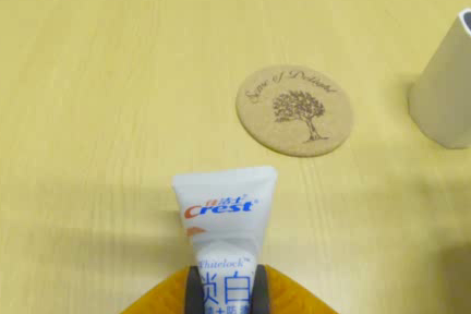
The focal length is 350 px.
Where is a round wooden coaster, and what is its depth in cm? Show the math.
Position in the image: (293, 101)
Endpoints: (237, 111), (351, 111)
Apparent size = 351 − 237 = 114 px
Physical size ≈ 10.1 cm
Depth = focal length × physical size / apparent size = 350 × 10.1 / 114 = 31.0 cm
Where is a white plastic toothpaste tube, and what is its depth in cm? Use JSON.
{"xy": [230, 238], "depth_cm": 14.1}
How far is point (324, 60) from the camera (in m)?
0.34
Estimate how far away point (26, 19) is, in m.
0.38
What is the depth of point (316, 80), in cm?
31.7
